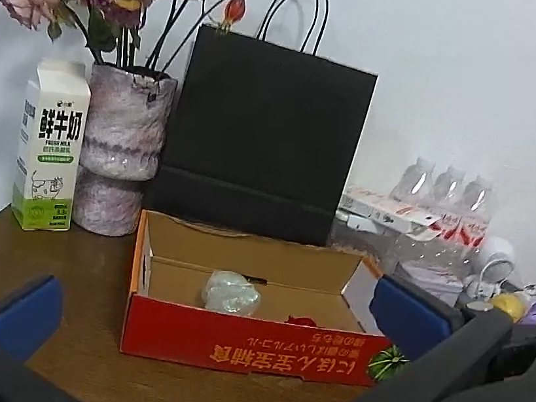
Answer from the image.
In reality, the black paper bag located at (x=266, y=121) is 10.2 in wide.
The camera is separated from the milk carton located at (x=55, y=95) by 24.1 in.
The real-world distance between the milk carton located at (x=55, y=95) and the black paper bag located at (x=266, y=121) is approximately 11.3 in.
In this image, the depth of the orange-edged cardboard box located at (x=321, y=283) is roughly 27.7 in.
